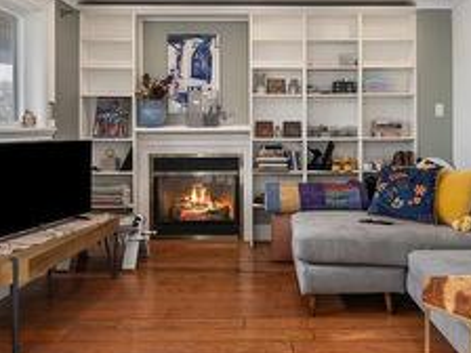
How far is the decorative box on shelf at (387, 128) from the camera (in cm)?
477.0
